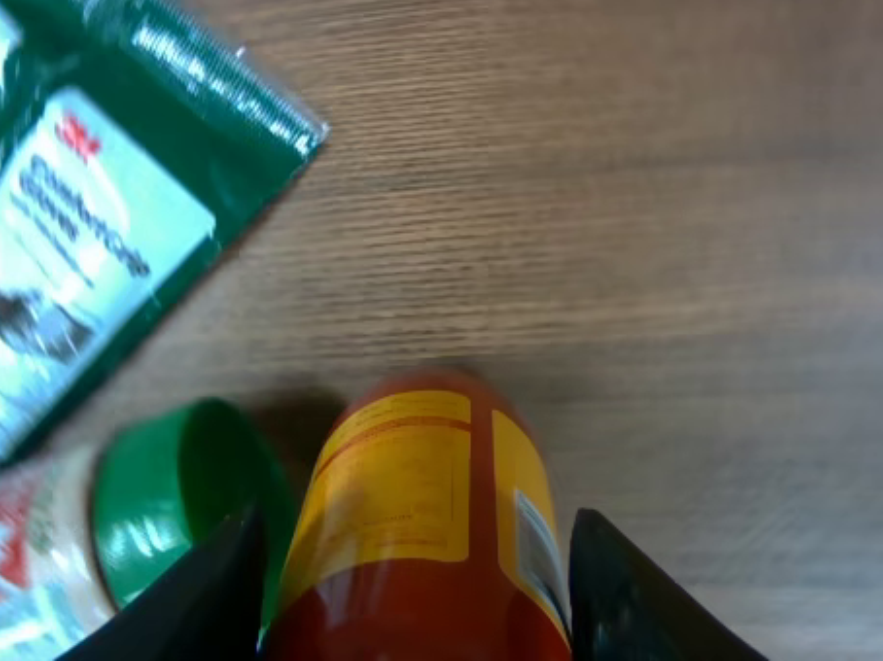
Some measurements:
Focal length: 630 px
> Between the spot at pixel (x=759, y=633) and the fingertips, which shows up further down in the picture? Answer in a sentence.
In the picture, the spot at pixel (x=759, y=633) appears further down.
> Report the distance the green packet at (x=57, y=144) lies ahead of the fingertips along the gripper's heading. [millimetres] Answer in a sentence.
The green packet at (x=57, y=144) lies ahead of the gripper tips, along the gripper axis, by 122 millimetres.
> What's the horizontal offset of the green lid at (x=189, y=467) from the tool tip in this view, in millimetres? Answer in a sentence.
I need to move sideways to line up with the green lid at (x=189, y=467), and the move is 56 millimetres left.
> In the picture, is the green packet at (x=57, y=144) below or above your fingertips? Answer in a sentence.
In the picture, the green packet at (x=57, y=144) is above the fingertips.
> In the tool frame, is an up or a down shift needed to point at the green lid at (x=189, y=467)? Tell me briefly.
You'd move down.
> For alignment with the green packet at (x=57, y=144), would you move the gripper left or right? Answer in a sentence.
In the photo, the green packet at (x=57, y=144) is found to the left of the gripper.
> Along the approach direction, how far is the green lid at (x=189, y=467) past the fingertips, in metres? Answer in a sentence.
The fingertips would draw even with the green lid at (x=189, y=467) after a forward move of 0.051 metres.
